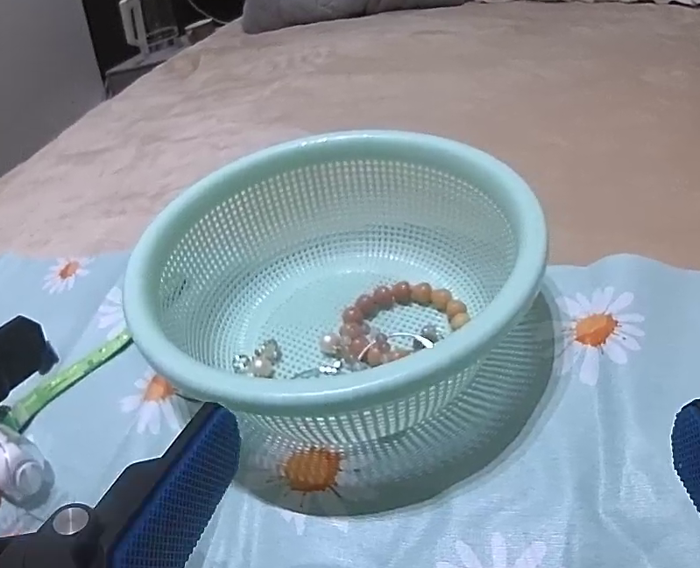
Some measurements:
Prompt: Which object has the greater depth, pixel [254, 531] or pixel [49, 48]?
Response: pixel [49, 48]

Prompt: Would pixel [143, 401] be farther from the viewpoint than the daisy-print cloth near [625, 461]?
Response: yep

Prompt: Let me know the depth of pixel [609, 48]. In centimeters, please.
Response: 69.6

